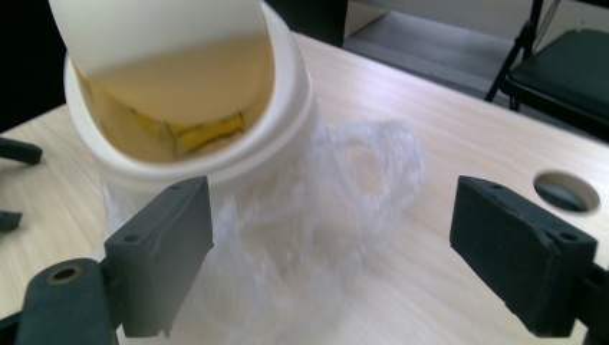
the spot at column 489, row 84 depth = 59.5 inches
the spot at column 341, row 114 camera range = 15.2 inches
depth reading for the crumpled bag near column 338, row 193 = 8.3 inches
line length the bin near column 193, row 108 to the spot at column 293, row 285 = 5.3 inches
